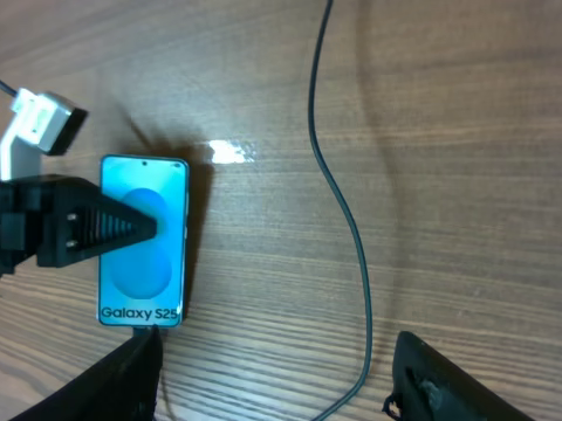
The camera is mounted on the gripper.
How far does the camera sit from pixel (361, 263)?
26.8 centimetres.
Say whether pixel (378, 66) is located less than 50 centimetres from the camera that shot this. Reply YES or NO.
YES.
Depth reading at pixel (166, 103)?
34.8 centimetres.
